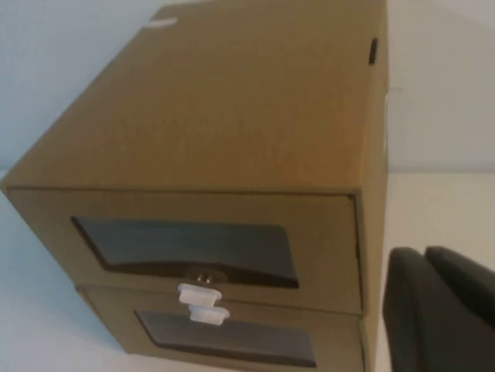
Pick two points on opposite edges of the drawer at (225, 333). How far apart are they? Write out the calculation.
Physical size ≈ 26.5 cm
Endpoints: (102, 320), (361, 349)
Size in the image = √((361 - 102)² + (349 - 320)²) = 261 px
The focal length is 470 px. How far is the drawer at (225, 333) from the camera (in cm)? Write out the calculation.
Depth = focal length × physical size / size in the image = 470 × 26.5 / 261 = 47.7 cm
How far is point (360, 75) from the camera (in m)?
0.363
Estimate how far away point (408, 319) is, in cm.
9.7
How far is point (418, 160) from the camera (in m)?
0.670
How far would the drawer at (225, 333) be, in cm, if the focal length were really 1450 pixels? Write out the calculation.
Depth = focal length × physical size / size in the image = 1450 × 26.5 / 261 = 147.2 cm
